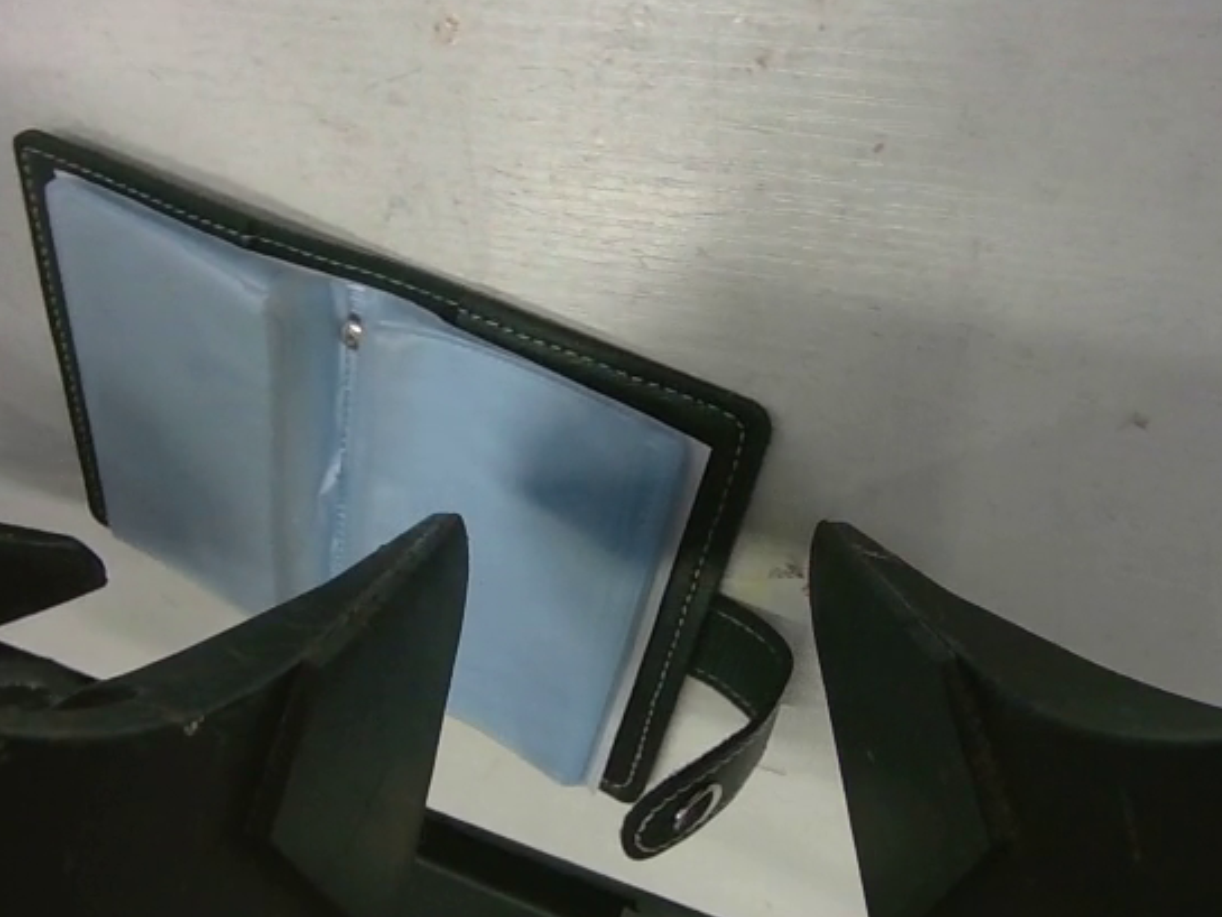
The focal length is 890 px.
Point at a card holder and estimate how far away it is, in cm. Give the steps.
Position in the image: (288, 393)
Endpoints: (32, 218), (782, 685)
Span in the image = √((782 − 32)² + (685 − 218)²) = 884 px
Actual span ≈ 17.5 cm
Depth = focal length × actual span / span in the image = 890 × 17.5 / 884 = 17.6 cm
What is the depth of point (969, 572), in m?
0.142
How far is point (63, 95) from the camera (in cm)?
17.0
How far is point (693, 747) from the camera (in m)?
0.185
